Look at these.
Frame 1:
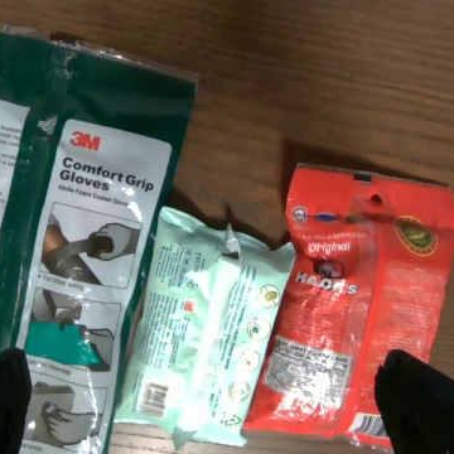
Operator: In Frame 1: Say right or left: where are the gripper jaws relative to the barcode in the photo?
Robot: right
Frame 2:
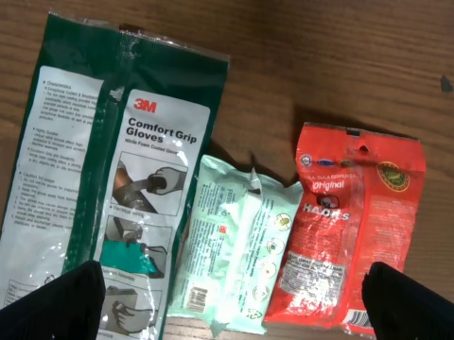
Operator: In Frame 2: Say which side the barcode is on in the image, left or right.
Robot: right
